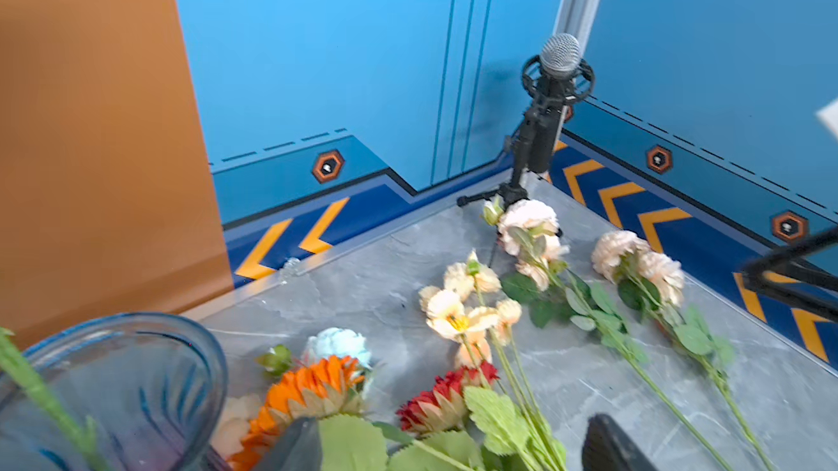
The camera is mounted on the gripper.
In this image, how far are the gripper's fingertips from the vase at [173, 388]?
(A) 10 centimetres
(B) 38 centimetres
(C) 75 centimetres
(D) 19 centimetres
(D) 19 centimetres
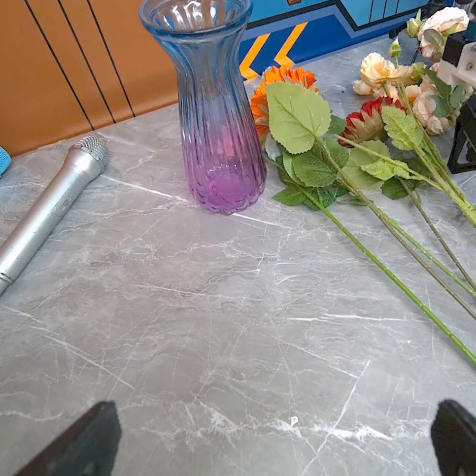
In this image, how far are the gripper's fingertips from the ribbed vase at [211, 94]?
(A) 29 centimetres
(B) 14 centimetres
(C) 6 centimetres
(A) 29 centimetres
